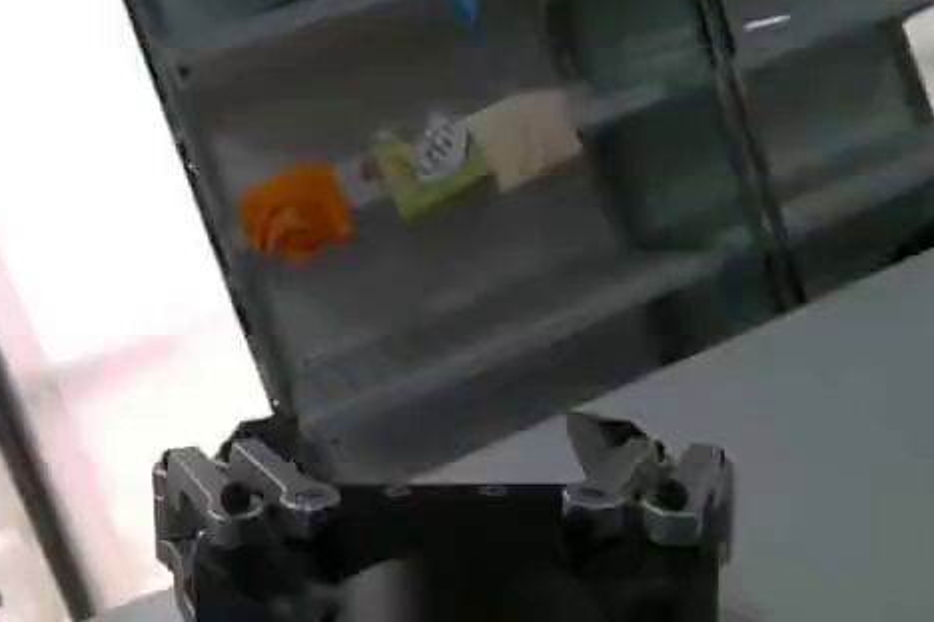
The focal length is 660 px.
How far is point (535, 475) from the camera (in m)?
0.579
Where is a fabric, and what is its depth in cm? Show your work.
Location: (521, 128)
Opposite edges: (510, 98), (546, 169)
Apparent size = √((546 - 510)² + (169 - 98)²) = 80 px
Real size ≈ 15.0 cm
Depth = focal length · real size / apparent size = 660 · 15.0 / 80 = 123.8 cm
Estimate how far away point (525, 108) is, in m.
1.233
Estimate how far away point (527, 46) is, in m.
1.635
